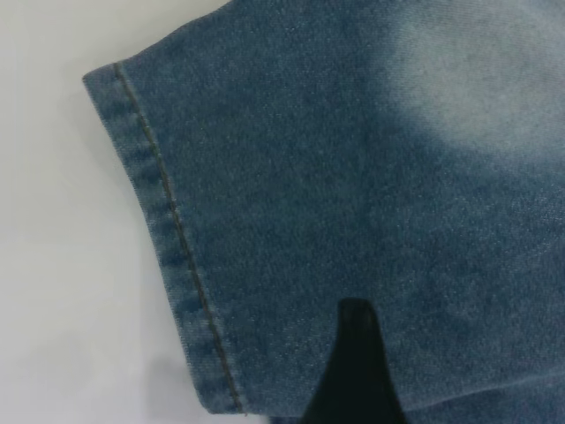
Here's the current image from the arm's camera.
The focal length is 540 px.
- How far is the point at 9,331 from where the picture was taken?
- 0.238m.
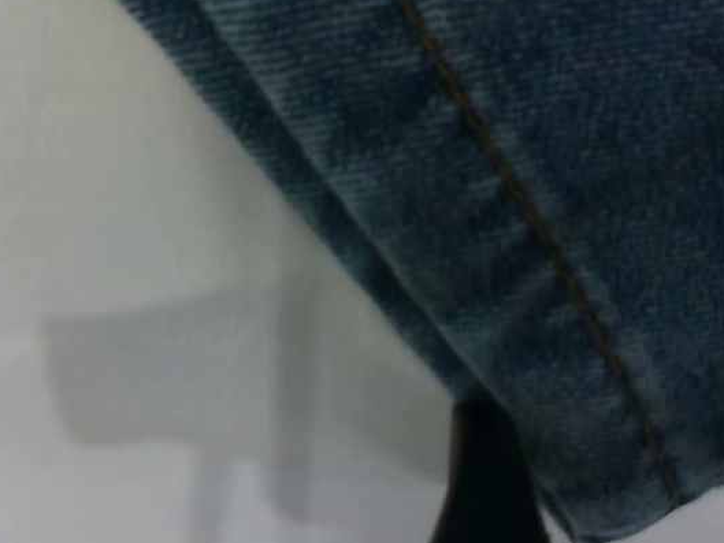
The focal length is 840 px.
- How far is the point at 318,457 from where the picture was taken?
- 0.120m.
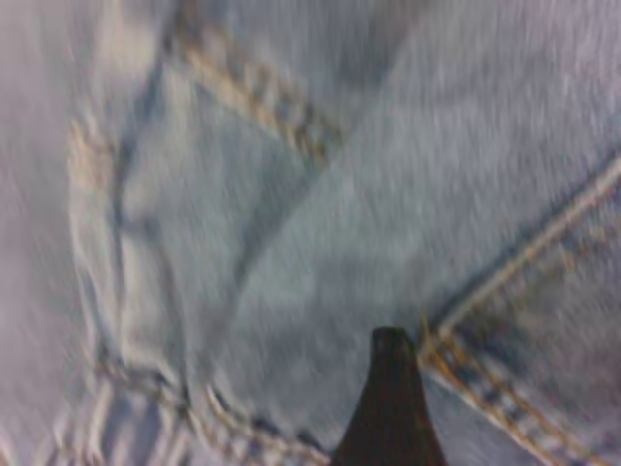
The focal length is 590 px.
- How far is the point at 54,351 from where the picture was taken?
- 0.189m.
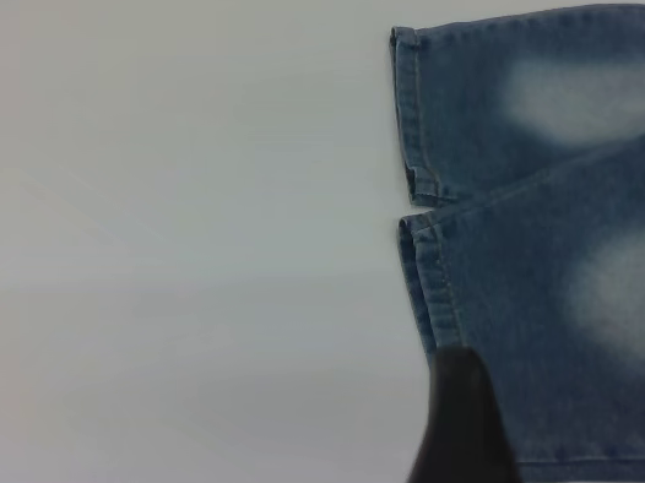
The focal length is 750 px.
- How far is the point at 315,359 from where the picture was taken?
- 0.468m.
